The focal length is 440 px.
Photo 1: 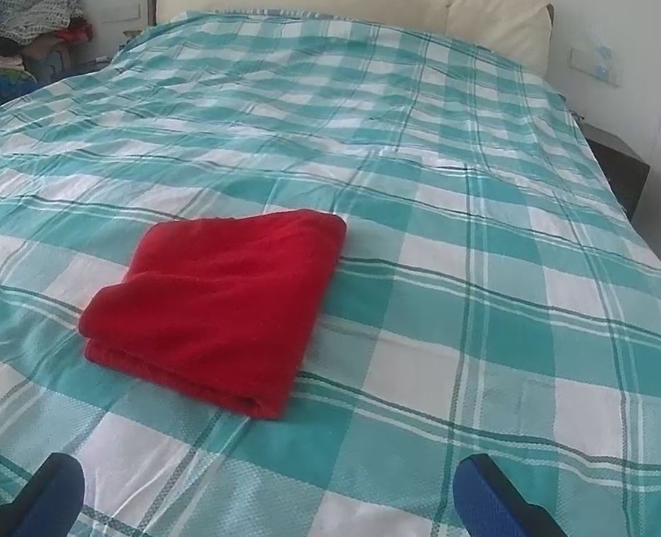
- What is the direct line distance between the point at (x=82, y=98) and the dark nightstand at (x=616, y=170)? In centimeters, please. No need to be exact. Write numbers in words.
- one hundred seventy-nine centimetres
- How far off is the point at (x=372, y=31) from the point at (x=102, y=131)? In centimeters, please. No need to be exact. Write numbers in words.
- ninety-eight centimetres
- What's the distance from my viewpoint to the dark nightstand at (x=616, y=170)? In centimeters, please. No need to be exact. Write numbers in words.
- one hundred thirty-six centimetres
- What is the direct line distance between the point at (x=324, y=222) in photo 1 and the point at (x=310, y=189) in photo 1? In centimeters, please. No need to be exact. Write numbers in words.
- thirteen centimetres
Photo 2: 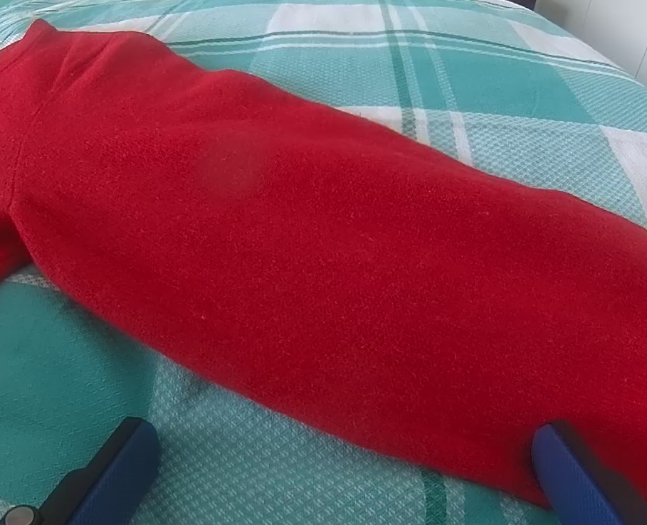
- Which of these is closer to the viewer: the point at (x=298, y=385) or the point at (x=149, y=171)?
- the point at (x=298, y=385)
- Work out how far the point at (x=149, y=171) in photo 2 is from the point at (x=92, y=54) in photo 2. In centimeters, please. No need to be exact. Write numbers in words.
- fifteen centimetres
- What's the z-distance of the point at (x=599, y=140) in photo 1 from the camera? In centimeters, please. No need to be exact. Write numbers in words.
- one hundred thirty-eight centimetres
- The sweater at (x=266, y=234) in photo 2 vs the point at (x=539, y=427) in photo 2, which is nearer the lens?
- the point at (x=539, y=427) in photo 2
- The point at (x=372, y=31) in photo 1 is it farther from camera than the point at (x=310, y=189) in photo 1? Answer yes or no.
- yes
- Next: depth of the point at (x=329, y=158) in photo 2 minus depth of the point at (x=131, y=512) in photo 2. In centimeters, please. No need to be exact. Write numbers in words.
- five centimetres
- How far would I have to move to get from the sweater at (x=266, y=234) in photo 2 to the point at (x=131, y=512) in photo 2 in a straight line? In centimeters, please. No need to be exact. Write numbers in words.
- seven centimetres
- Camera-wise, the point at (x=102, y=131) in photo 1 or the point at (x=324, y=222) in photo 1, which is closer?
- the point at (x=324, y=222) in photo 1
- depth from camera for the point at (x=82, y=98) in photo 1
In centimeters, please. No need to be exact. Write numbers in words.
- one hundred four centimetres
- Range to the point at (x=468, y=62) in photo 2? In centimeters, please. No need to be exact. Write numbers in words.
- twenty-one centimetres
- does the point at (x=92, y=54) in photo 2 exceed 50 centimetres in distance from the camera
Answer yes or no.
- no
